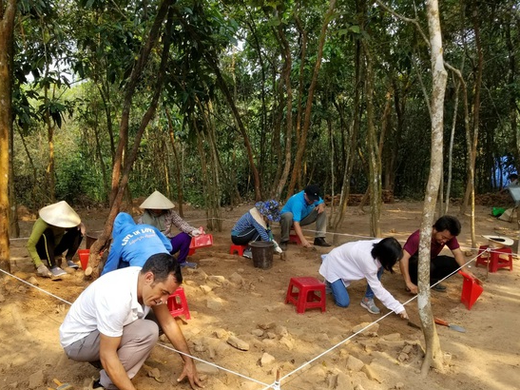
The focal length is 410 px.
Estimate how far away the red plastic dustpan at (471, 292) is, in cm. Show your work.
Endpoints: (466, 273), (467, 309)
Real span ≈ 36.3 cm
Apparent span = √((467 − 466)² + (309 − 273)²) = 36 px
Depth = focal length × real span ÷ apparent span = 410 × 36.3 ÷ 36 = 413.4 cm
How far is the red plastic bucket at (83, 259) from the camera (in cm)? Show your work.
Endpoints: (82, 249), (84, 270)
Real span ≈ 26.3 cm
Apparent span = √((84 − 82)² + (270 − 249)²) = 21 px
Depth = focal length × real span ÷ apparent span = 410 × 26.3 ÷ 21 = 513.5 cm
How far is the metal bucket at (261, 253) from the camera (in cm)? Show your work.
Endpoints: (261, 240), (261, 269)
Real span ≈ 36.3 cm
Apparent span = 269 − 240 = 29 px
Depth = focal length × real span ÷ apparent span = 410 × 36.3 ÷ 29 = 513.2 cm
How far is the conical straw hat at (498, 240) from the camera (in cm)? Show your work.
Endpoints: (483, 237), (513, 240)
Real span ≈ 38.8 cm
Apparent span = √((513 − 483)² + (240 − 237)²) = 30 px
Depth = focal length × real span ÷ apparent span = 410 × 38.8 ÷ 30 = 530.3 cm
